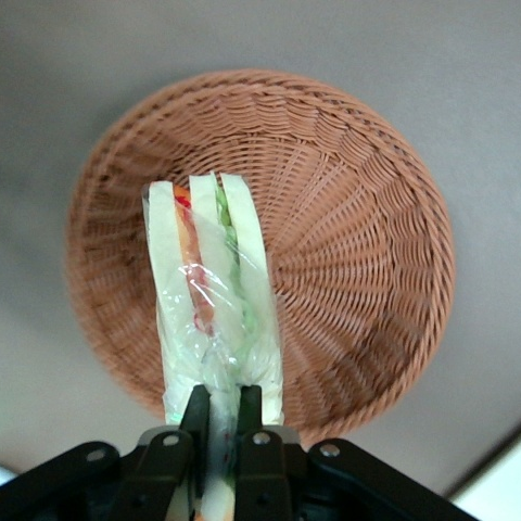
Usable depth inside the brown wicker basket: 1.7 in
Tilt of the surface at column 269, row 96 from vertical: 32 degrees
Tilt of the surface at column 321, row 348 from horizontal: 0 degrees
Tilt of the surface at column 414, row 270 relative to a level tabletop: 63 degrees
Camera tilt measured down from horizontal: 70 degrees
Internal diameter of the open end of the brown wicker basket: 10.5 in
